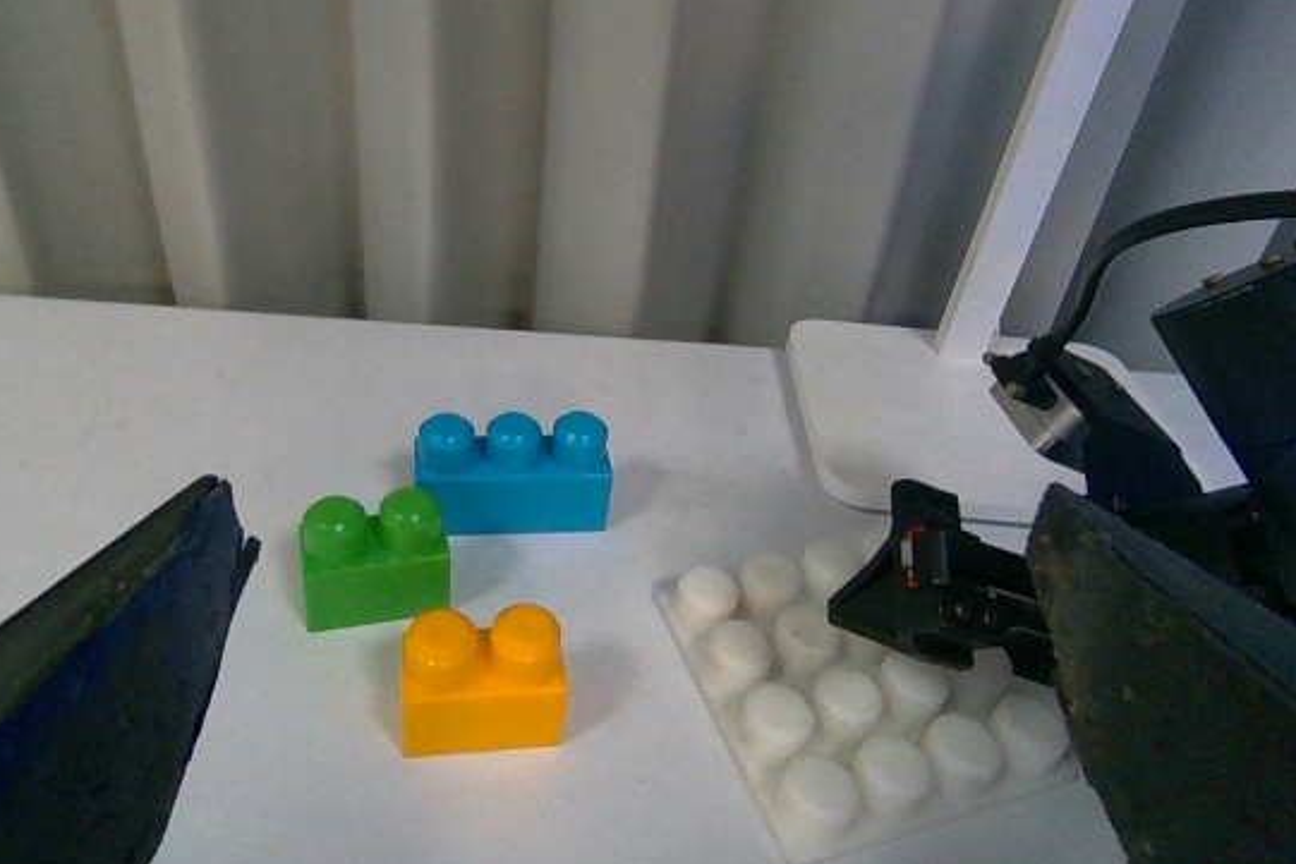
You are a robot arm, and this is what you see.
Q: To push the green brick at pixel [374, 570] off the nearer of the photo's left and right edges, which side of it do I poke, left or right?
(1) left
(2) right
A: (2) right
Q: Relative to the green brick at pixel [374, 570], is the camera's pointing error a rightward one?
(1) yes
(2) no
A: (1) yes
